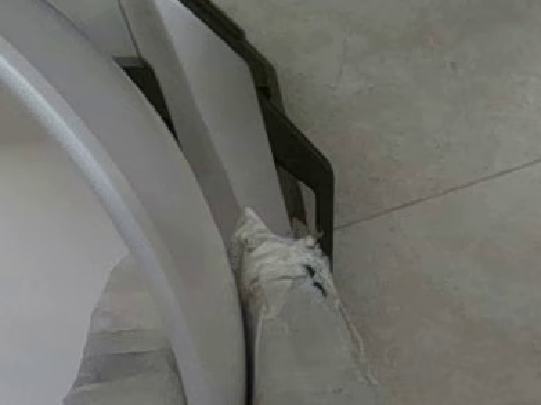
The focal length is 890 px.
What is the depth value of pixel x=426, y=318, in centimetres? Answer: 121.0 centimetres
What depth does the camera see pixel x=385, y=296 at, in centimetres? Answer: 120.5 centimetres
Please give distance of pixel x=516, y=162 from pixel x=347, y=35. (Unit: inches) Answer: 9.9 inches
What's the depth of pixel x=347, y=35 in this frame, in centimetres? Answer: 109.5 centimetres
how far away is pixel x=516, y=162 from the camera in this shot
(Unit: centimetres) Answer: 112.9 centimetres
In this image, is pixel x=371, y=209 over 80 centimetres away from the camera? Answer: Yep
